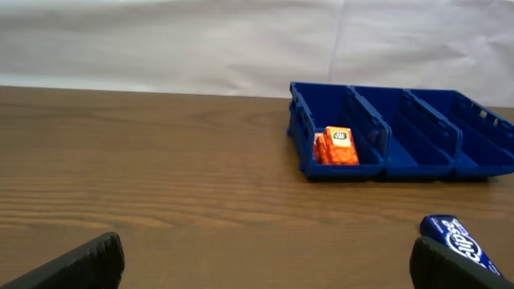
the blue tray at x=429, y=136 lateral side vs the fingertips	right
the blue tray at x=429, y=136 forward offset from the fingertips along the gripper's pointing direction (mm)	334
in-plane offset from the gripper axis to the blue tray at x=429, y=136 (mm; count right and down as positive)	[224, 110]
